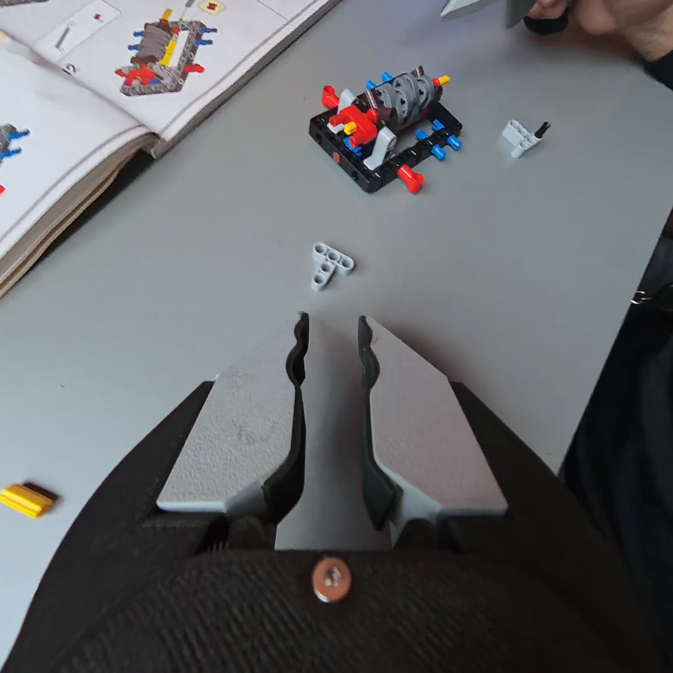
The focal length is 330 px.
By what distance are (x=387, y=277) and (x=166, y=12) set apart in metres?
0.220

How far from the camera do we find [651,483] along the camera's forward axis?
21.3 cm

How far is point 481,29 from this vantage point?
0.269 m

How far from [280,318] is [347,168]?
100 millimetres

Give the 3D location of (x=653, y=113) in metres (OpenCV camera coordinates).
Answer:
(0.249, -0.174, 0.269)

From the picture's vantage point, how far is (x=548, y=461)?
0.166 meters

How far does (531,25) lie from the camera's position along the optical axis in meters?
0.259

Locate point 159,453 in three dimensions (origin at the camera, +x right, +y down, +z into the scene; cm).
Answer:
(-4.0, 2.7, 7.2)

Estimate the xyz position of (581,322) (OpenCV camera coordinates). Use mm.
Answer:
(144, -7, 197)

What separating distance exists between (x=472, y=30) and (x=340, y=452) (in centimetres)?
32.9

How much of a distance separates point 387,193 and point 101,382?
183 mm

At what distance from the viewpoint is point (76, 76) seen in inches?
7.54

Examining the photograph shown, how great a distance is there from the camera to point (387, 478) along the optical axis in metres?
0.068

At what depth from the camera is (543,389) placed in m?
0.179

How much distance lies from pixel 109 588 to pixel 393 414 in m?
0.063

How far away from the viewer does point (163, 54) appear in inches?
8.14

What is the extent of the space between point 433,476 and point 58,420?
0.157 meters

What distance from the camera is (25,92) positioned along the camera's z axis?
0.556 ft
